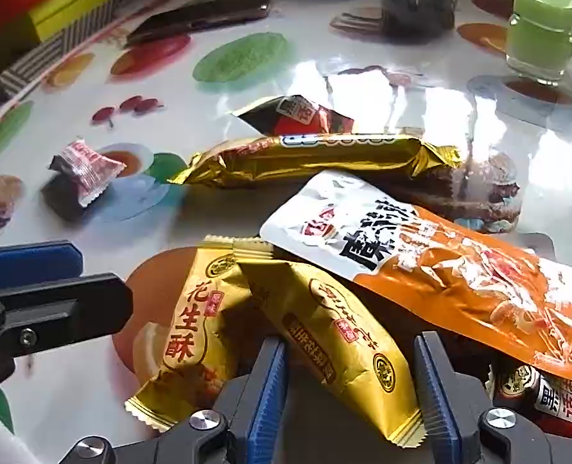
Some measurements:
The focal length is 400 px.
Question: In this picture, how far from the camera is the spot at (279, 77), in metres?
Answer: I'd say 0.266 metres.

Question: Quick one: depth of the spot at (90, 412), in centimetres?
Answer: Estimated at 13.5 centimetres.

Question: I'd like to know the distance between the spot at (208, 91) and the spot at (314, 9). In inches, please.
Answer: Just about 6.8 inches.

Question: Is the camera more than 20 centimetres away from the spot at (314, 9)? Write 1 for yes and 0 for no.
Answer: 1

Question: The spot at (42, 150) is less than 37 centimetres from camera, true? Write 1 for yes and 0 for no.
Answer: 1

